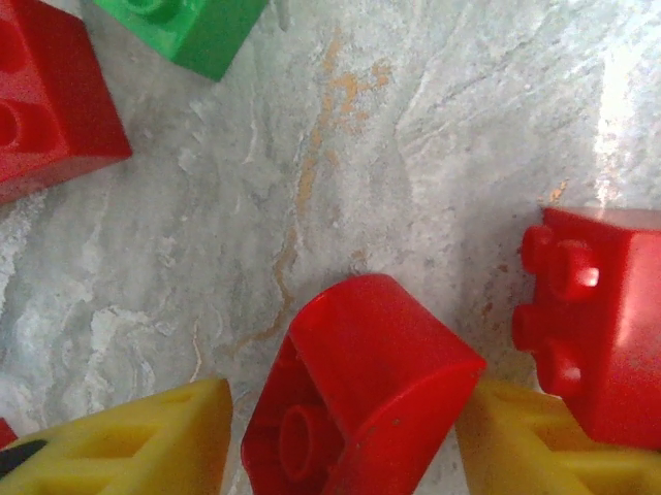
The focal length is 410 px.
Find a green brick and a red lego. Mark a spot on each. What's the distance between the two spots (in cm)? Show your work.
Green brick: pixel (200, 35), depth ≈ 7.2 cm
Red lego: pixel (370, 382), depth ≈ 6.4 cm
Gap across the image ≈ 6.6 cm
Depth gap = 7.2 − 6.4 = 0.8 cm
Straight-line distance = √(gap across the image² + depth gap²) = √(6.6² + 0.8²) = 6.6 cm
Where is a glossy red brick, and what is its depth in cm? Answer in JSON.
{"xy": [60, 126], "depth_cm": 7.6}
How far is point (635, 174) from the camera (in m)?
0.079
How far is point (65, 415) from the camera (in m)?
0.113
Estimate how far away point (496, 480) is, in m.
0.069
